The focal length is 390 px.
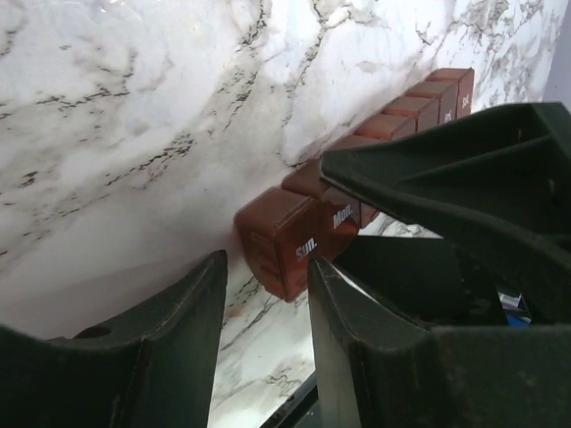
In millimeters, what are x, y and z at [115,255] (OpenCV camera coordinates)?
(-52, 13, 117)

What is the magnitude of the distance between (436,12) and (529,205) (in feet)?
0.541

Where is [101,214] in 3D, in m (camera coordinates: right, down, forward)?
(-0.053, 0.000, 0.110)

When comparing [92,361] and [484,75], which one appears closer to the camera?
[92,361]

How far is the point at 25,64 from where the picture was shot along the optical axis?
0.281 feet

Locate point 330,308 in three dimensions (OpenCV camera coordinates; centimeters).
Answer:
(1.1, 2.3, 9.2)

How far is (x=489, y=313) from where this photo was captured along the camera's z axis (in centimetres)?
15.8

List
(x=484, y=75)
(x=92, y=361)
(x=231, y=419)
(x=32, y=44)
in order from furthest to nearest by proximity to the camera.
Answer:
(x=484, y=75), (x=231, y=419), (x=32, y=44), (x=92, y=361)

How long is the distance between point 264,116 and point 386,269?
89 mm

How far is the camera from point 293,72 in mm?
154

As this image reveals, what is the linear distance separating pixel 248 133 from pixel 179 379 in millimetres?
91

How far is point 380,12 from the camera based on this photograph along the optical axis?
189 millimetres

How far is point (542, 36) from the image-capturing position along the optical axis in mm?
470

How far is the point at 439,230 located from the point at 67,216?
112mm

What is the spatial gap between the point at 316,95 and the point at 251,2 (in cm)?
5.2

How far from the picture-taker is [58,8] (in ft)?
0.287

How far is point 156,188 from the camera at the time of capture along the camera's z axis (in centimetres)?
12.1

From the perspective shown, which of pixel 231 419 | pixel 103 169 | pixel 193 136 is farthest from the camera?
pixel 231 419

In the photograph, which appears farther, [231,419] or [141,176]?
[231,419]

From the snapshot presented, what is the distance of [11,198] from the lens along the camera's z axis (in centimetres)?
9.1

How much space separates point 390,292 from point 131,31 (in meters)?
0.138

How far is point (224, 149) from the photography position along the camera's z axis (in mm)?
138

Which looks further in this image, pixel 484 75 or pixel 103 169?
pixel 484 75
